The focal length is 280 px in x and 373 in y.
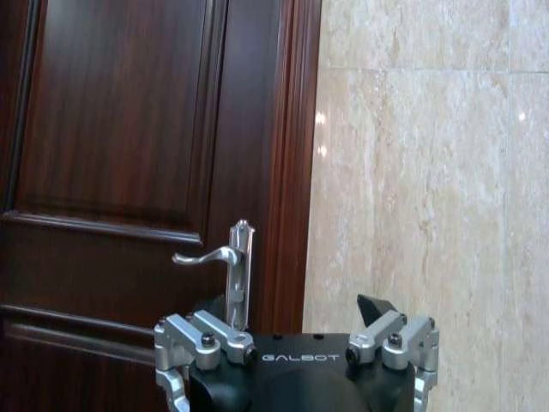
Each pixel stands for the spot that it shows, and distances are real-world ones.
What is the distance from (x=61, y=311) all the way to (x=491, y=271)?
68.3 centimetres

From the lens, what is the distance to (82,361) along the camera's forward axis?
0.500m

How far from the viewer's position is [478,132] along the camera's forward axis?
1.095 feet

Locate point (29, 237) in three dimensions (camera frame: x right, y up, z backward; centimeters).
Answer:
(-48.1, -3.9, -54.1)

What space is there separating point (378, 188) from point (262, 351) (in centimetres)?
26.7

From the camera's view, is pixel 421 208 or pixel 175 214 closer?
pixel 421 208

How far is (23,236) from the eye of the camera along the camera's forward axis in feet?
1.781

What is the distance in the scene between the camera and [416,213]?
0.339 meters

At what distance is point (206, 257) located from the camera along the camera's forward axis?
1.410ft

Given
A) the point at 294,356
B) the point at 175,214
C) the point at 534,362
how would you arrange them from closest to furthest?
1. the point at 294,356
2. the point at 534,362
3. the point at 175,214

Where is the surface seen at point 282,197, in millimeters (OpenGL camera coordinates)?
(7, 13, -359)

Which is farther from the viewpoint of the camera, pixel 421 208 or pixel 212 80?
pixel 212 80

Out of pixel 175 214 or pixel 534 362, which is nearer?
pixel 534 362

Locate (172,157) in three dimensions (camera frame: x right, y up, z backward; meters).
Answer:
(-0.188, 0.072, -0.503)

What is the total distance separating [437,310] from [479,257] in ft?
0.220

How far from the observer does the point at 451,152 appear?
33.7cm

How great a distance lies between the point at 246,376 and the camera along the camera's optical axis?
0.114 meters

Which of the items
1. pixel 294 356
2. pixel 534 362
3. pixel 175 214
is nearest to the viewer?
pixel 294 356

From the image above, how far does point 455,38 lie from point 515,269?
0.219 meters

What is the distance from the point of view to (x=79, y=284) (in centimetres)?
51.5

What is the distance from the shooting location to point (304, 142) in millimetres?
355

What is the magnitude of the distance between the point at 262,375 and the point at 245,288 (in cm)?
34.2

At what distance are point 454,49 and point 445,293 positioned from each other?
0.740 ft
